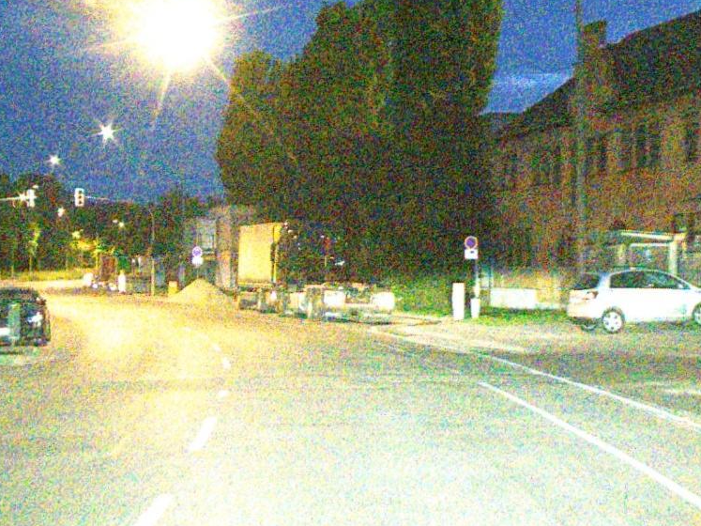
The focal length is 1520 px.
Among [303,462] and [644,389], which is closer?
[303,462]

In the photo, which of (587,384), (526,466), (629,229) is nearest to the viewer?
(526,466)

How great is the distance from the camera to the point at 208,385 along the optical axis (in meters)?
22.0

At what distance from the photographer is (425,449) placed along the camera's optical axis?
13.4 meters

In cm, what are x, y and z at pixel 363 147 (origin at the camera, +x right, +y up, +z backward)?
(68, 539, -7454)

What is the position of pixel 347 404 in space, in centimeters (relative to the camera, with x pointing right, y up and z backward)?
(-4, -165, -1853)

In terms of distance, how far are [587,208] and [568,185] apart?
22.6 ft

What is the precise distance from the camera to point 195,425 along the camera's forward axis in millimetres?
15993

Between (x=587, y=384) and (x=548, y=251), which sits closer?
(x=587, y=384)

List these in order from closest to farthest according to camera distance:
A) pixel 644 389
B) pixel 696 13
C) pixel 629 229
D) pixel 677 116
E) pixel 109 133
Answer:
pixel 644 389 → pixel 677 116 → pixel 629 229 → pixel 696 13 → pixel 109 133

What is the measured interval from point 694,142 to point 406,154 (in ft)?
70.8

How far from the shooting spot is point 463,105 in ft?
217

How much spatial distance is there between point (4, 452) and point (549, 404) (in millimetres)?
7395

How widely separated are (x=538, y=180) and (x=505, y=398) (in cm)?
4042

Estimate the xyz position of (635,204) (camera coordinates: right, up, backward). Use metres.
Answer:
(9.56, 1.88, -50.46)

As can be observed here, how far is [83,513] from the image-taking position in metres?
9.99

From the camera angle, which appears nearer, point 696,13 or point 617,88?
point 617,88

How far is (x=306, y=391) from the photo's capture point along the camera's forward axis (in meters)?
20.8

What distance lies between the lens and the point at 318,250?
198 feet

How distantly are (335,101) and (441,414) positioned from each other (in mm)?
58473

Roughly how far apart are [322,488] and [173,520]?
5.48 feet

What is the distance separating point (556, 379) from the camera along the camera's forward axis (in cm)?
2391

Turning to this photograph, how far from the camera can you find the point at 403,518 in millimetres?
9568
